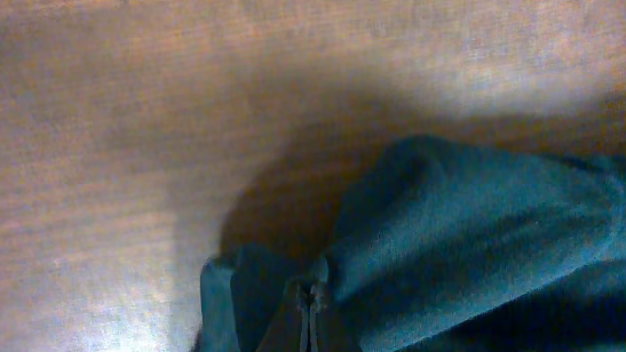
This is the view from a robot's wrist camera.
Please estimate how far pixel (165,218) lies from pixel (462,282). I need it in millimetres. Roughly is fine.
128

Does pixel (609,81) lie farther from the camera than pixel (462,282)? True or false?
True.

What's the distance to pixel (370,245) from the camera position (millimetres)? Roughly is fine.
149

